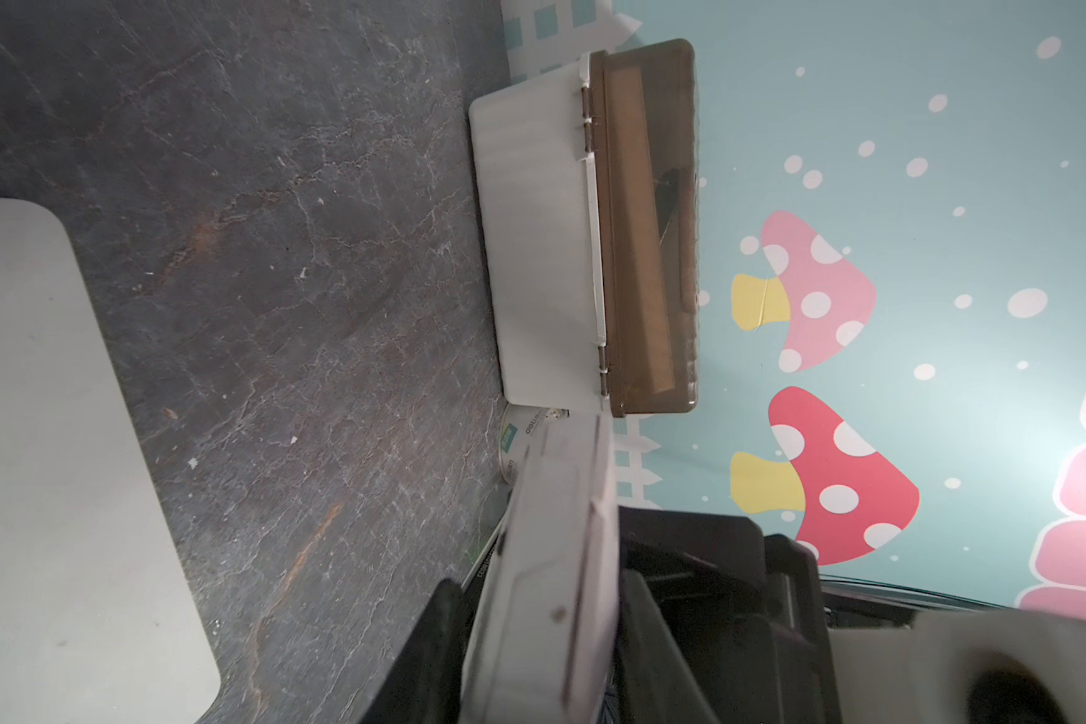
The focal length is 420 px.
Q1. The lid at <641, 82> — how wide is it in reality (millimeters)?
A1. I'd put it at 87mm.

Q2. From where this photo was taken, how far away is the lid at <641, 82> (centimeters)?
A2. The lid at <641, 82> sits about 36.8cm away.

